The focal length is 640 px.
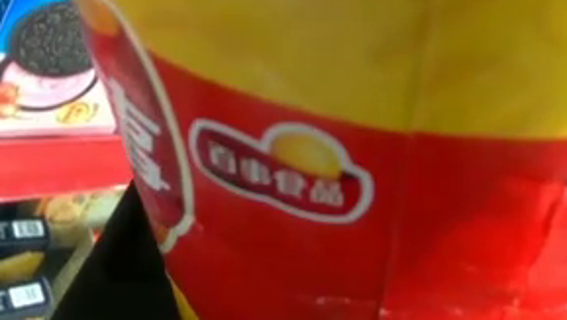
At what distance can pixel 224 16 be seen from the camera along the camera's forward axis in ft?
0.147

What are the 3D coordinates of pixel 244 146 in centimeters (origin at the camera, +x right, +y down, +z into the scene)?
(-0.3, -0.1, 5.3)

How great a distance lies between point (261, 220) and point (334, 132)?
0.013 m

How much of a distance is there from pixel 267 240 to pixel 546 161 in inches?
1.00

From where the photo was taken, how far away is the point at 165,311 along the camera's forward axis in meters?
0.084

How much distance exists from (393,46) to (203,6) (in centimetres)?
1.4

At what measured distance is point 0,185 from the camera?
14.98 inches

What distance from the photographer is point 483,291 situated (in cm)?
5.9

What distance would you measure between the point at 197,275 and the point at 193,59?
0.094 feet

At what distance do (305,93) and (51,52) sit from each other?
31.1cm

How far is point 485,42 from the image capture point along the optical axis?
41mm

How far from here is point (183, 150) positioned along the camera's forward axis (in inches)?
2.22

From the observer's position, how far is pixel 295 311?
6.5 centimetres

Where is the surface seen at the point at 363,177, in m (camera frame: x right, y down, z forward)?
(0.006, 0.001, 0.051)

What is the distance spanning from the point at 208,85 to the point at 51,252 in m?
0.709

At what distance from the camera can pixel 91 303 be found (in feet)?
0.277

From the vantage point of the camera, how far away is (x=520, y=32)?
0.133 feet

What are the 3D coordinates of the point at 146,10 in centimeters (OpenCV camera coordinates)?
(-1.0, -1.1, 4.8)
